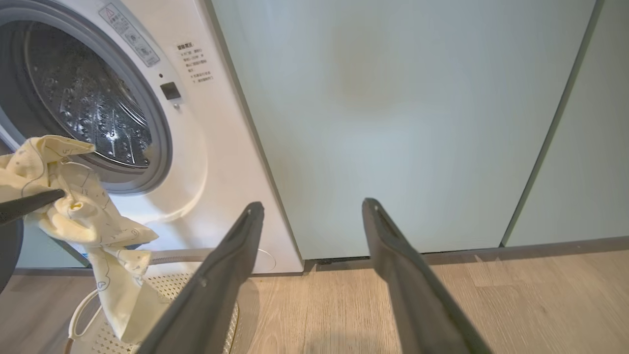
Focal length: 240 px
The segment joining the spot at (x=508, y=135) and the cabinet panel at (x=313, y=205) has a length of 31.8 centimetres.
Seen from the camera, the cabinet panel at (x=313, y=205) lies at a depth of 43.6 centimetres.
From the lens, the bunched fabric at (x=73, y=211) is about 27.8 centimetres away.
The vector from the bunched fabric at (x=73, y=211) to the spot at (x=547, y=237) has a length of 78.3 centimetres.
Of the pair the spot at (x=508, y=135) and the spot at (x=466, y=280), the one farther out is the spot at (x=466, y=280).
